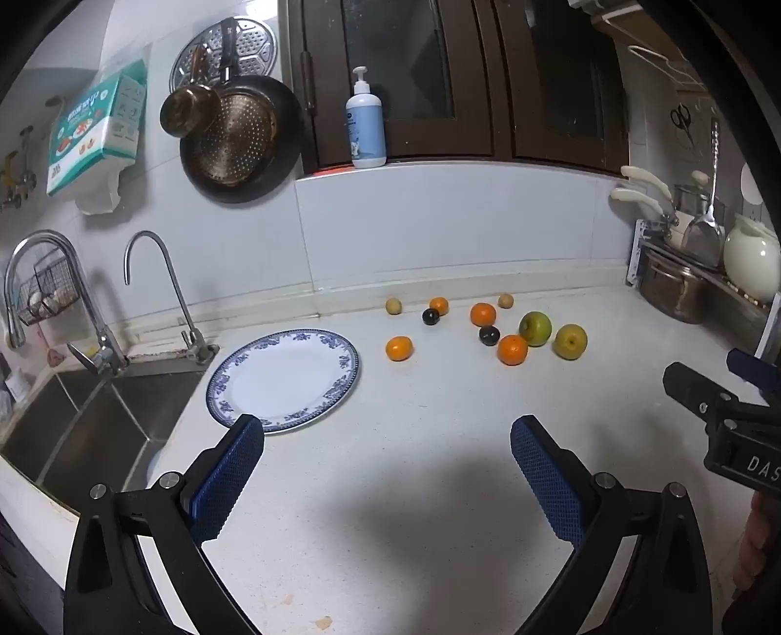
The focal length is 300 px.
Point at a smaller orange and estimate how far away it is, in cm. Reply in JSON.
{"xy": [511, 351], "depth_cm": 35.7}
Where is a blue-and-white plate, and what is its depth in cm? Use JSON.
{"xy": [286, 378], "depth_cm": 38.5}
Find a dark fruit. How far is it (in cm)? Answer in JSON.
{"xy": [489, 333], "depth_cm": 40.4}
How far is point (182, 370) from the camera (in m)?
0.453
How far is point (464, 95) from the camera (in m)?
0.422
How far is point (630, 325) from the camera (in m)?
0.413
